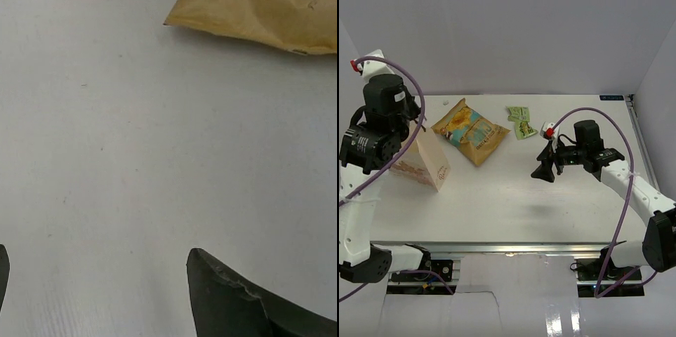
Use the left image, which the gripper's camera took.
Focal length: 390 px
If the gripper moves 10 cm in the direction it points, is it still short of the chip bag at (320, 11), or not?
yes
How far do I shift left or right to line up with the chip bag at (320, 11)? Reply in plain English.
Compared with the fingertips, the chip bag at (320, 11) sits off to the side by 16.6 cm right.
